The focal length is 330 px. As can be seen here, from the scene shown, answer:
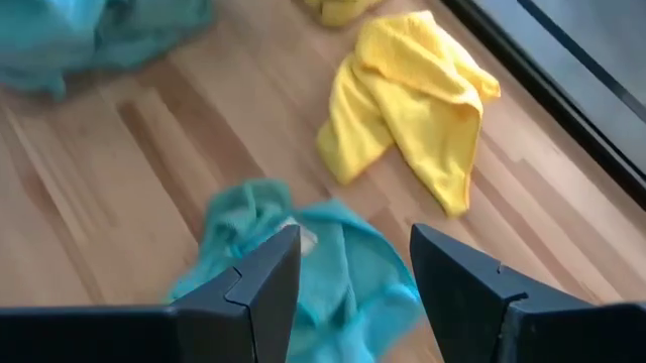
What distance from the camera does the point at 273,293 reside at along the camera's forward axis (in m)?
0.071

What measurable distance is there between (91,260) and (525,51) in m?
0.516

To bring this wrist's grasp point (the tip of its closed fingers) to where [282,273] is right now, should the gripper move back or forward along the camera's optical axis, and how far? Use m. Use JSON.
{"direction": "back", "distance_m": 0.032}

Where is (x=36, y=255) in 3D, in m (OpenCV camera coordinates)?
(-0.261, 0.066, 0.288)

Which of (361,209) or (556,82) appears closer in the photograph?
(361,209)

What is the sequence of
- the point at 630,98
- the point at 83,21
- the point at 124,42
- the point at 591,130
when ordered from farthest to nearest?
the point at 630,98, the point at 591,130, the point at 124,42, the point at 83,21

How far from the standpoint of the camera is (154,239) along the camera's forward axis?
11.89 inches

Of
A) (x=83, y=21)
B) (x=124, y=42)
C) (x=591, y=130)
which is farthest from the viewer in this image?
(x=591, y=130)

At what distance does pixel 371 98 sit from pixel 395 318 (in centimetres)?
22.1

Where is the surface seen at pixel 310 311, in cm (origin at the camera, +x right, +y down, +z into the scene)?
(-1.6, 10.5, 26.6)

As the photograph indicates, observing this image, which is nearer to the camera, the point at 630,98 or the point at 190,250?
the point at 190,250

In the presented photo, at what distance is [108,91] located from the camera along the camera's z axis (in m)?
0.343

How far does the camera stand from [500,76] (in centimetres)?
40.0

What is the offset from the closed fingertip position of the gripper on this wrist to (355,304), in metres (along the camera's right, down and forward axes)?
(0.013, 0.092, 0.185)

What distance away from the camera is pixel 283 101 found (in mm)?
360

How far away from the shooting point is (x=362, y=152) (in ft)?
1.074

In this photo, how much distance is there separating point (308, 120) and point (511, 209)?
23.7cm

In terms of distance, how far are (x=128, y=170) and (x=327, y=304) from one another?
0.758 ft

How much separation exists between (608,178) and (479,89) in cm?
18.2

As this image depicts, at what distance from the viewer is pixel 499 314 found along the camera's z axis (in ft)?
0.199

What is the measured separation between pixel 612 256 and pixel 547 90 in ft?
0.637

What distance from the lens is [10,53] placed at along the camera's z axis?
266 millimetres

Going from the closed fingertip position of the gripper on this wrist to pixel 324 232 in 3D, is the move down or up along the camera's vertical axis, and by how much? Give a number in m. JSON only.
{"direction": "down", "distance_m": 0.027}

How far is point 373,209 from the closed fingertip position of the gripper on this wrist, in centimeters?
22.5

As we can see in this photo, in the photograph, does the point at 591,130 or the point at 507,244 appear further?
the point at 591,130

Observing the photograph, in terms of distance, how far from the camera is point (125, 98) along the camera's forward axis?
34.3cm

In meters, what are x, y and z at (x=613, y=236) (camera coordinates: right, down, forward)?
(0.304, 0.058, 0.347)
